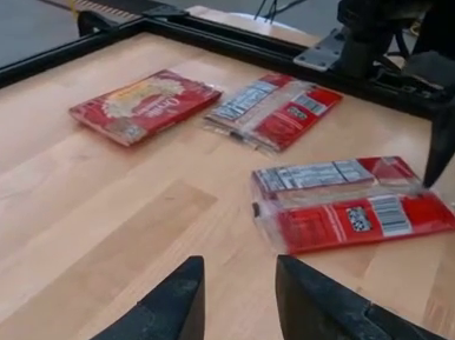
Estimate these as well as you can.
Looking at the picture, would you say the popcorn bag located at (332, 205) is left or right of the red packet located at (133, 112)?
right

In this photo, which way must the red packet travel vertically to reach the popcorn bag located at (332, 205): up or down?
down

